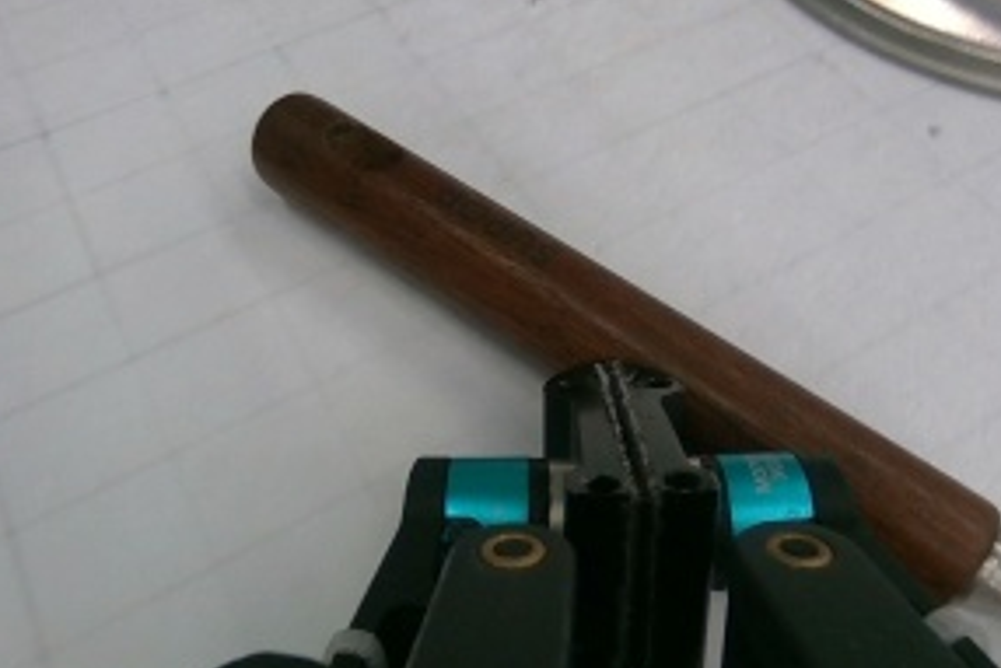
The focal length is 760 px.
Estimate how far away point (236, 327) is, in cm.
12.5
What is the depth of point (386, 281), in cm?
12.9
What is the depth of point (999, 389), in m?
0.119
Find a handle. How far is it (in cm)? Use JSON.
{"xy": [488, 246], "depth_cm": 11.6}
